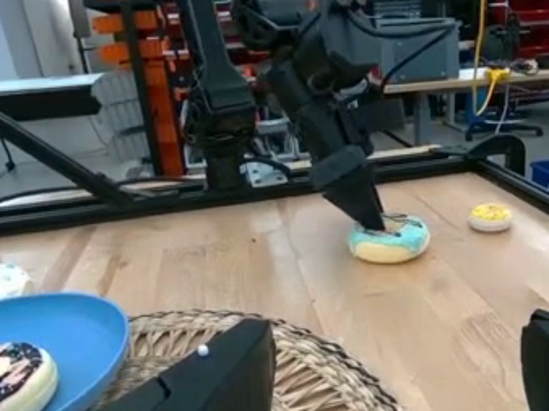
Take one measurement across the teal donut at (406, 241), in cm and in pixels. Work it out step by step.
Actual span ≈ 7.9 cm
Edges: (350, 238), (429, 238)
Apparent span = 429 − 350 = 79 px
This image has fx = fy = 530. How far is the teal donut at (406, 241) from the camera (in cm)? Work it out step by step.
Depth = focal length × actual span ÷ apparent span = 530 × 7.9 ÷ 79 = 53.0 cm
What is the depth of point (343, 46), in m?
0.47
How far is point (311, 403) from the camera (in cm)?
33.8
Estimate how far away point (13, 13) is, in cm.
402.2
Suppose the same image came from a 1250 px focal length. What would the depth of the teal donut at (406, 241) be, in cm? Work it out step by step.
Depth = focal length × actual span ÷ apparent span = 1250 × 7.9 ÷ 79 = 125.0 cm
